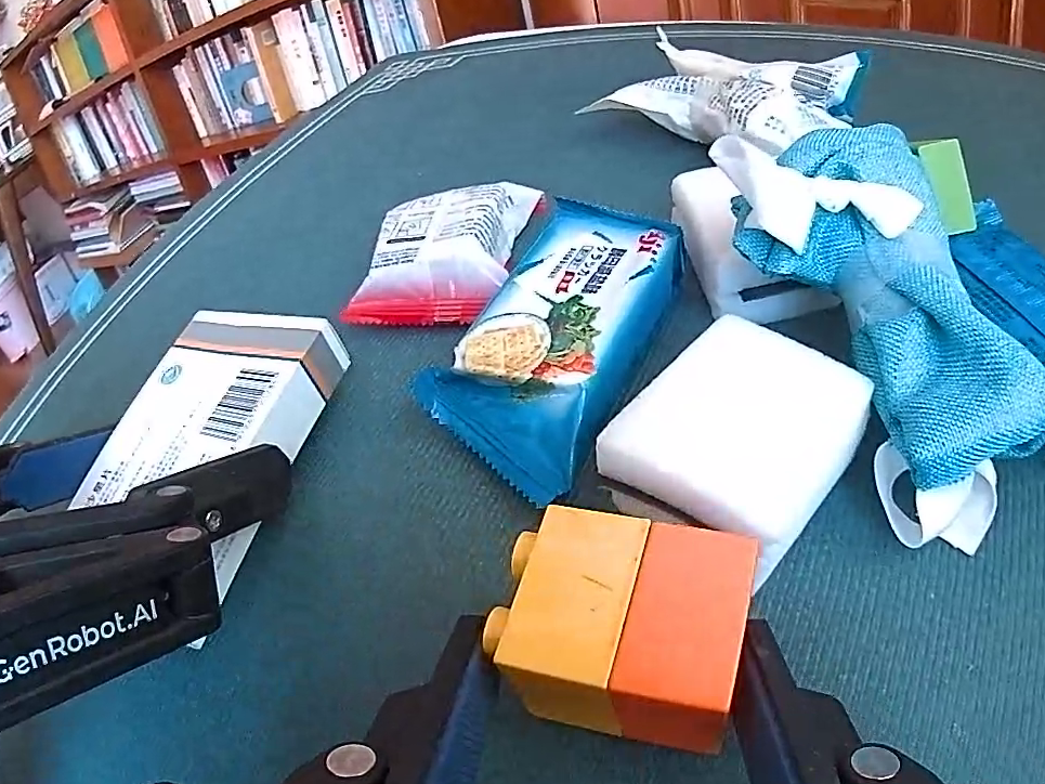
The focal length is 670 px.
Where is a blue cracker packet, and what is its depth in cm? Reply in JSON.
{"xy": [565, 334], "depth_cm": 17.8}
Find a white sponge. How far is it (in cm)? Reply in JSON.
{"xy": [739, 420], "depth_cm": 14.0}
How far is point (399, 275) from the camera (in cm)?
21.6
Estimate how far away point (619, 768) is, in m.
0.125
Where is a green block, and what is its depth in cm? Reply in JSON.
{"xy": [944, 182], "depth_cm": 16.7}
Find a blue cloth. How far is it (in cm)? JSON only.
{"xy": [923, 312], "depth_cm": 13.7}
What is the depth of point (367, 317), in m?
0.225
